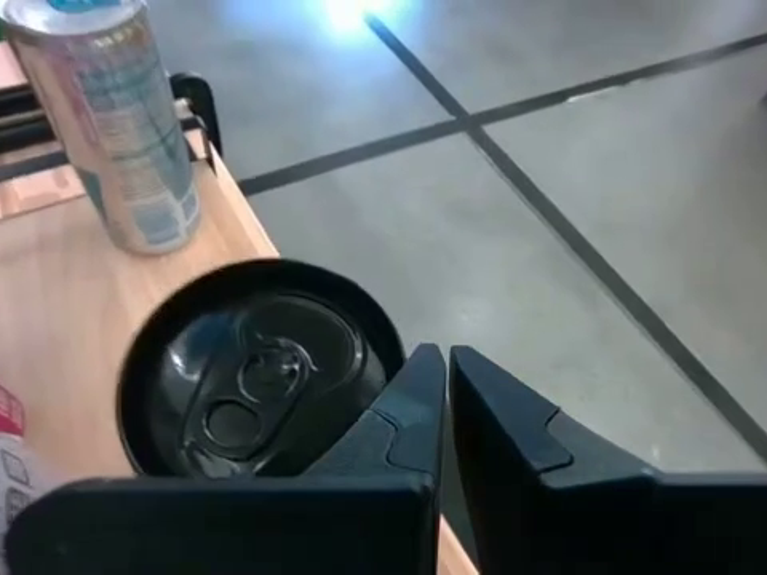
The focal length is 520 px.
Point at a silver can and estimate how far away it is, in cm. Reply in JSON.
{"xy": [80, 40], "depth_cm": 19.1}
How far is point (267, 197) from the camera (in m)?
1.667
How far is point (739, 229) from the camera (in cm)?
184.8
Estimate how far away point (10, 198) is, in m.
0.301
